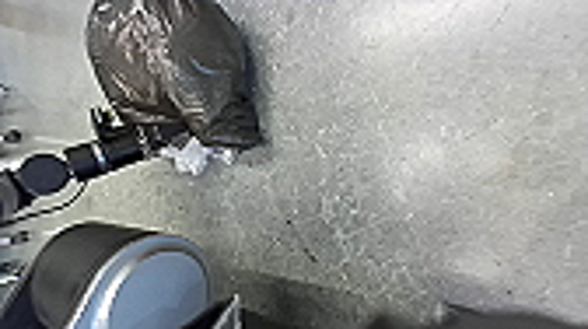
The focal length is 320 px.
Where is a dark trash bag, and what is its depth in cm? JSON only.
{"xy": [169, 54], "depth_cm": 45.5}
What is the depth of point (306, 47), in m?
0.494
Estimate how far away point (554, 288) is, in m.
0.323
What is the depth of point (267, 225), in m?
0.563
